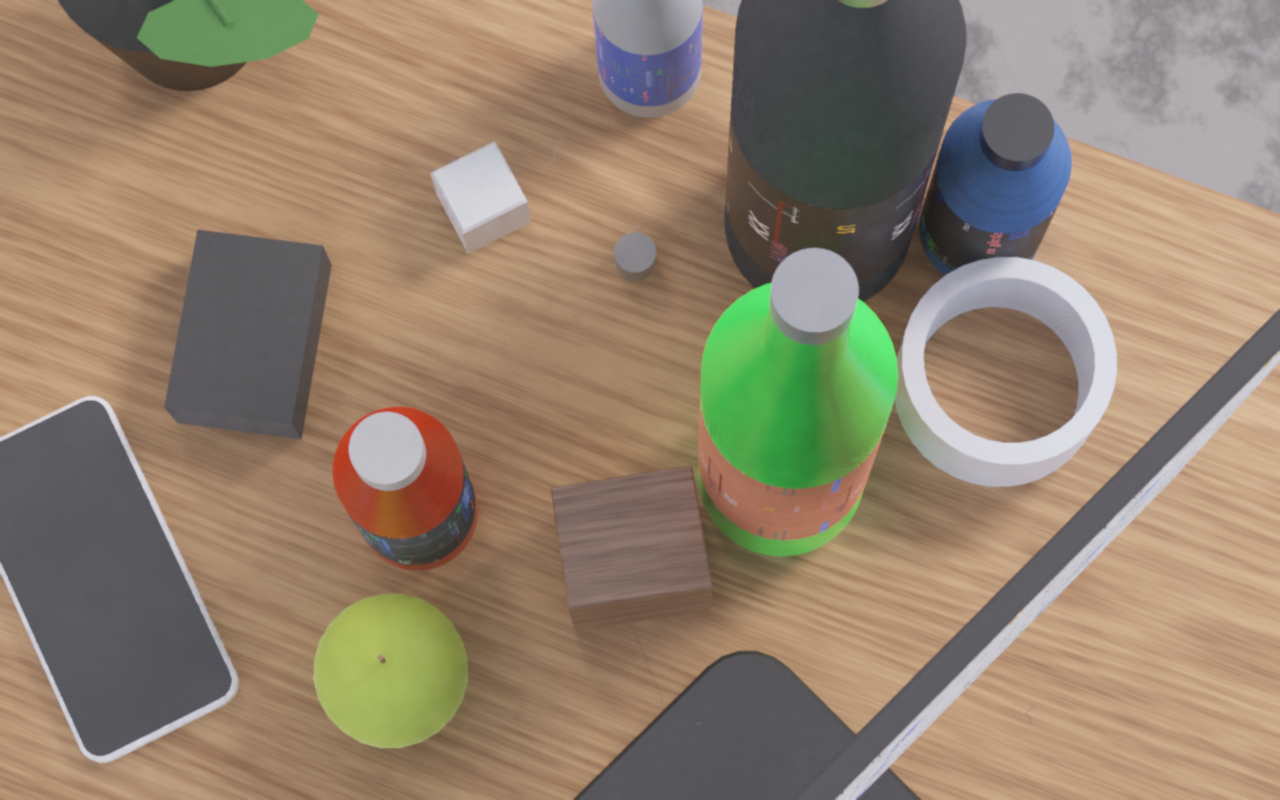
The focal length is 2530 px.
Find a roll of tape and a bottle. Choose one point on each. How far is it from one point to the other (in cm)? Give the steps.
Roll of tape: pixel (1040, 302), depth ~ 115.1 cm
Bottle: pixel (793, 407), depth ~ 93.8 cm
Offset in the image plane ~ 13.4 cm
Depth offset = 115.1 - 93.8 = 21.3 cm
Straight-line distance = sqrt(offset in the image plane**2 + depth offset**2) = sqrt(13.4**2 + 21.3**2) = 25.2 cm
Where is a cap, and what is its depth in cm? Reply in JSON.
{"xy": [635, 256], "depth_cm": 116.9}
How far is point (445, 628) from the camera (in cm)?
109.7
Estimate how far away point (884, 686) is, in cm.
113.5
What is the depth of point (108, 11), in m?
1.125
